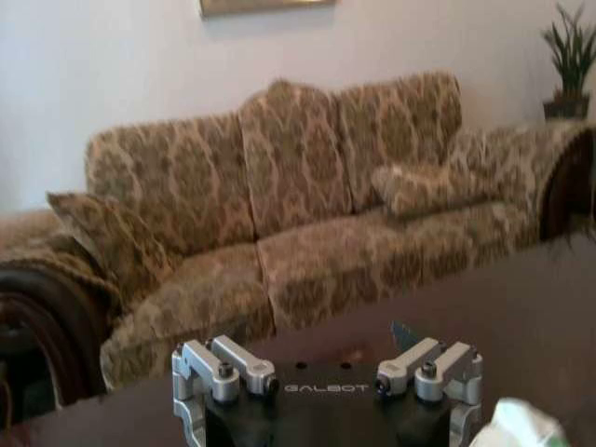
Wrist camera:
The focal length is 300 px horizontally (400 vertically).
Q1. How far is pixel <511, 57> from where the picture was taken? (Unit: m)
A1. 2.09 m

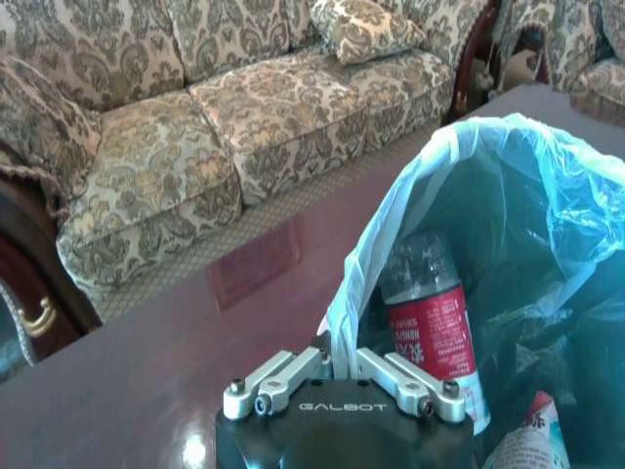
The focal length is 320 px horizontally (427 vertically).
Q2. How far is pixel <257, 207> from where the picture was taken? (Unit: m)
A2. 1.14 m

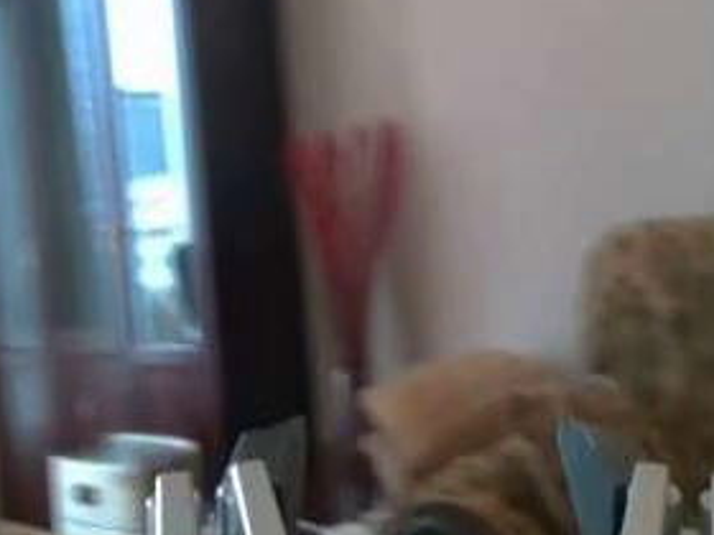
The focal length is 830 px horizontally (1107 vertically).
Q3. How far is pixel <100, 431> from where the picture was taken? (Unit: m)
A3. 3.01 m

